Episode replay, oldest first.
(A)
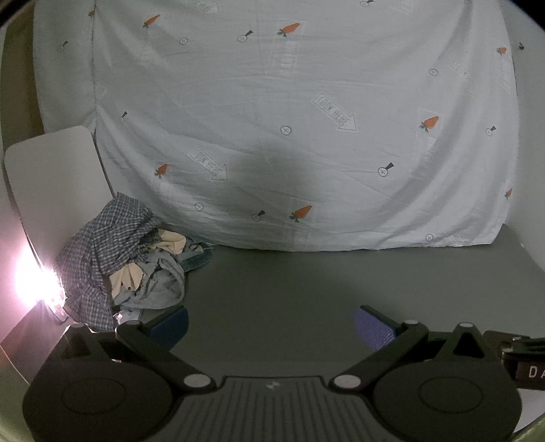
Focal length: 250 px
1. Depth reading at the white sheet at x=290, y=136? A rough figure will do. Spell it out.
sixty-three centimetres
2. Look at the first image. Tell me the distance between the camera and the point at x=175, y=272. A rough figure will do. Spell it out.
sixty-five centimetres
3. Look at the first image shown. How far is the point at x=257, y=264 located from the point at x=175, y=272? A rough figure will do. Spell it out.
twenty-six centimetres
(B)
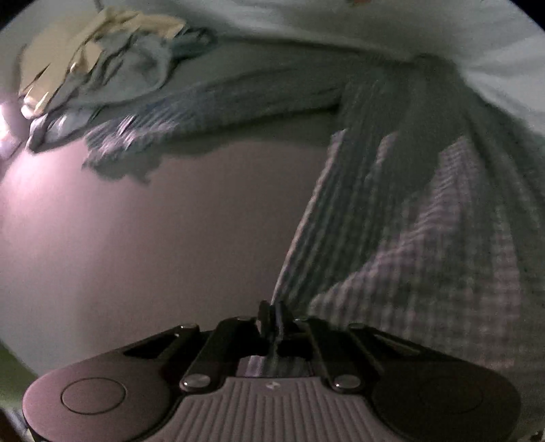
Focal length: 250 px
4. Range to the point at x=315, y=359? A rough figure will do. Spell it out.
seven centimetres
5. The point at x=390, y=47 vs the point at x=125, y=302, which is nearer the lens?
the point at x=125, y=302
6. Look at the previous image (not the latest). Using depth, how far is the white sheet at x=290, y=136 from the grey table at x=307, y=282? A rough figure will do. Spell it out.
forty centimetres
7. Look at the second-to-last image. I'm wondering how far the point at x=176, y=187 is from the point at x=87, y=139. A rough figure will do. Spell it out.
forty-seven centimetres
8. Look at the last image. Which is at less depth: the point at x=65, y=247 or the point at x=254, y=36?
the point at x=65, y=247
